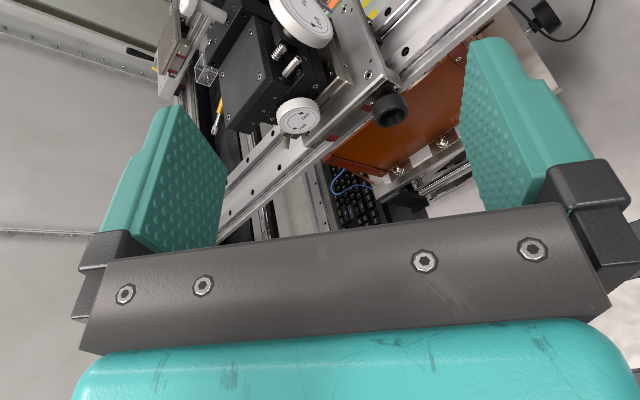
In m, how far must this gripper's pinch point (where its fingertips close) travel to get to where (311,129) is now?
0.160

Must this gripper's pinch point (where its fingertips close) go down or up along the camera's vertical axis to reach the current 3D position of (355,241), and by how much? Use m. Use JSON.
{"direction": "down", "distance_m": 0.038}

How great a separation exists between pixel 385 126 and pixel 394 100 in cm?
2.5

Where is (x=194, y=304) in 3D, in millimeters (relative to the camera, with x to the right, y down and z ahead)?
(-24, 20, 68)

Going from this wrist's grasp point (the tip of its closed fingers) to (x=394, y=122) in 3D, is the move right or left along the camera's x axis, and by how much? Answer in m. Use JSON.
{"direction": "right", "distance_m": 0.058}

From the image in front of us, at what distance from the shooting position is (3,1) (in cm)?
163.4

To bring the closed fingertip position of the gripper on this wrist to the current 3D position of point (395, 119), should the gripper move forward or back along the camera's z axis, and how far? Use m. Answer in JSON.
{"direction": "forward", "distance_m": 0.156}

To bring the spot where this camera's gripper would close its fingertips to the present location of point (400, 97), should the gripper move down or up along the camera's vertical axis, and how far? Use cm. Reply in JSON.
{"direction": "up", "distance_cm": 4.9}

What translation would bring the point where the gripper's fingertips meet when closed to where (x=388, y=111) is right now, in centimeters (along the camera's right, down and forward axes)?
(5.2, -4.1, 15.2)

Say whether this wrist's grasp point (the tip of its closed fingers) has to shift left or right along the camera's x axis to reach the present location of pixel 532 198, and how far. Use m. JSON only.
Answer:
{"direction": "right", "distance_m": 0.047}

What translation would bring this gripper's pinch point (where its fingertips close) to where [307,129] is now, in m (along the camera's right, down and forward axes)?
(-0.013, -0.027, 0.155)

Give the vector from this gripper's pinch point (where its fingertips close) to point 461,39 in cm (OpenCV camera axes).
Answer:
(10.2, -8.9, 13.1)

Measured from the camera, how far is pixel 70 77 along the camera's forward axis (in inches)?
72.89

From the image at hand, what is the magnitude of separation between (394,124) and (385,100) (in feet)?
0.083

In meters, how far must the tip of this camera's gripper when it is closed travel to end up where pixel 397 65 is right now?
0.179

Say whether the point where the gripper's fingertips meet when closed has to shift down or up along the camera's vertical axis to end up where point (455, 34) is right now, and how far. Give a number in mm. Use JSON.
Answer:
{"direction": "up", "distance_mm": 91}

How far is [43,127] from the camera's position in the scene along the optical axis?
1652 millimetres

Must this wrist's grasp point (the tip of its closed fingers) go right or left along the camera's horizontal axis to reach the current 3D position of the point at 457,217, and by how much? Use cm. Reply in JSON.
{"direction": "right", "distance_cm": 2.3}

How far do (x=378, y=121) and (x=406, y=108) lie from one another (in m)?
0.023

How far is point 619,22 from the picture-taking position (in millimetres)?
544
